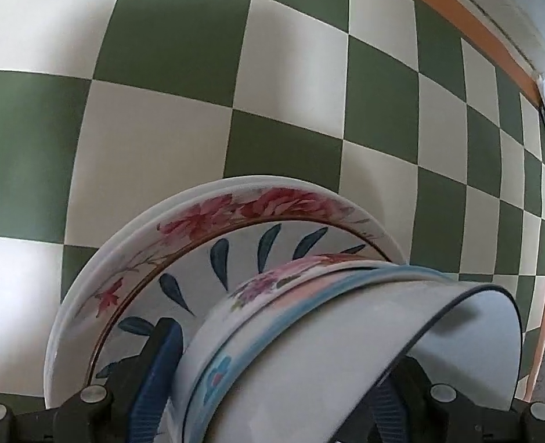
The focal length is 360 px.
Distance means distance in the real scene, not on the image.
I'm wondering how far the point at (84,47) is from the point at (431,169). Roughly is fine.
25 cm
The point at (390,84) — depth? Roughly is fine.
24 cm
How far are the point at (378,228) and the point at (316,2) from each other? Roughly is fine.
16 cm
How far back from the lens is the point at (528,365)? Roughly is fine.
42 cm
Which one is closer up, the point at (431,169) or the point at (378,228)?
The point at (378,228)
Depth reading at the point at (84,47)? Roughly is fine.
14 cm
Which is the far one, the point at (176,176) or the point at (316,2)?
The point at (316,2)
